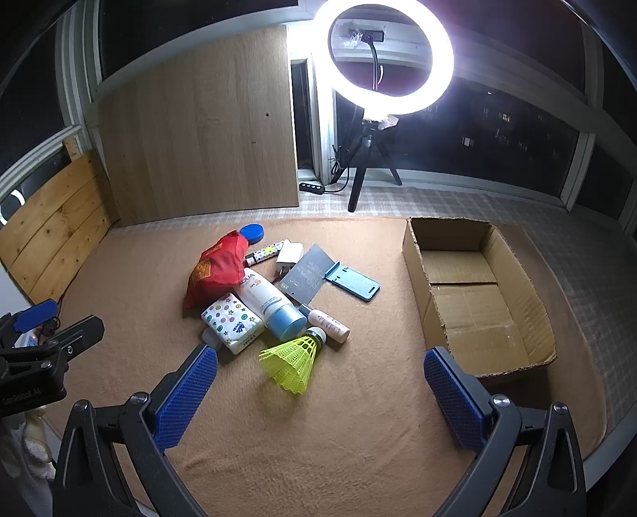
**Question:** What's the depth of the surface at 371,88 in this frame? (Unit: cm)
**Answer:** 34.7 cm

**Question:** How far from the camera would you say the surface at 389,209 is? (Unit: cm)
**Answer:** 49.6 cm

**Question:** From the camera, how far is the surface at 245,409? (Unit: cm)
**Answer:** 23.8 cm

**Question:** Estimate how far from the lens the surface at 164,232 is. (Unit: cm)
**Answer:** 49.9 cm

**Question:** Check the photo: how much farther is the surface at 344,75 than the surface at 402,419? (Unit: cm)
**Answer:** 12.3 cm

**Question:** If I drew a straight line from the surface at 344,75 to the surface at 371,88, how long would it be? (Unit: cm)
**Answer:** 5.8 cm

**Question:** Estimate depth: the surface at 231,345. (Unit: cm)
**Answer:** 27.0 cm

